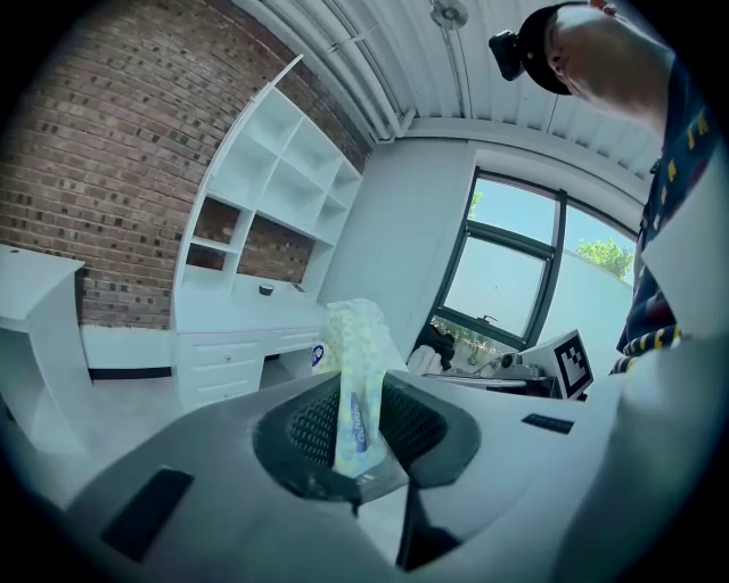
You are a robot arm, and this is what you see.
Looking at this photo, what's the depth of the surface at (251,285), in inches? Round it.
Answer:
The depth is 43 in.
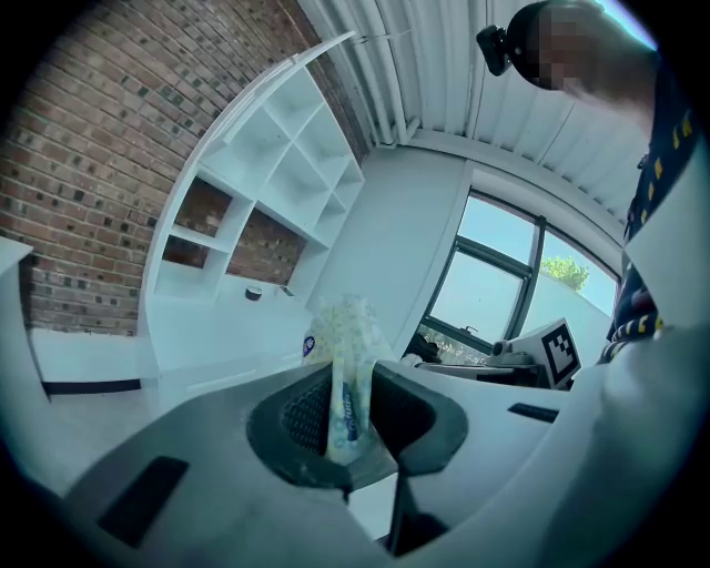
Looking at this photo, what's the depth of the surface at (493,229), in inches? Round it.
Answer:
The depth is 57 in.
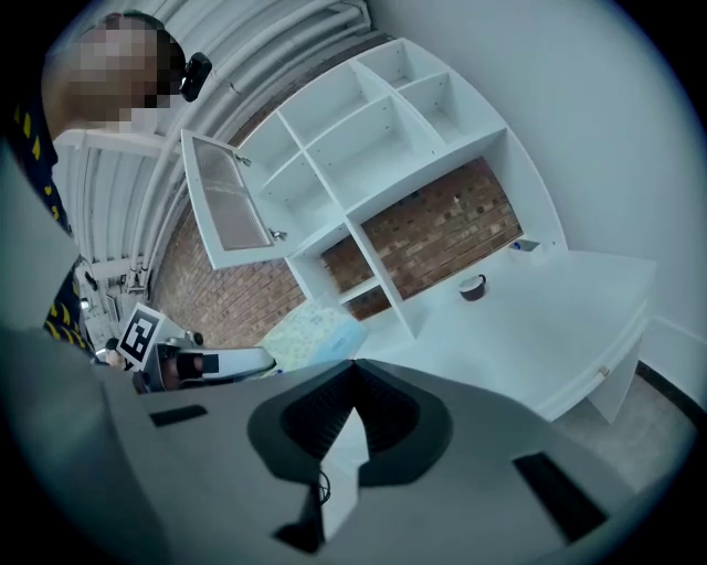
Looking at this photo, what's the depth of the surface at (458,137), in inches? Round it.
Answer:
The depth is 22 in.
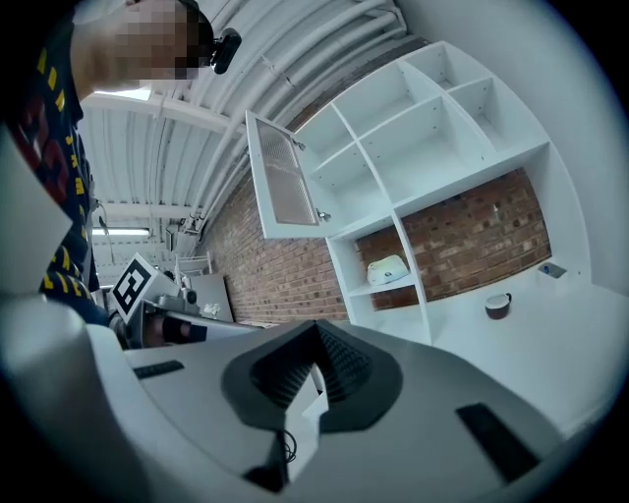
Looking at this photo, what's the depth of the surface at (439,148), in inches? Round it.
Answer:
The depth is 20 in.
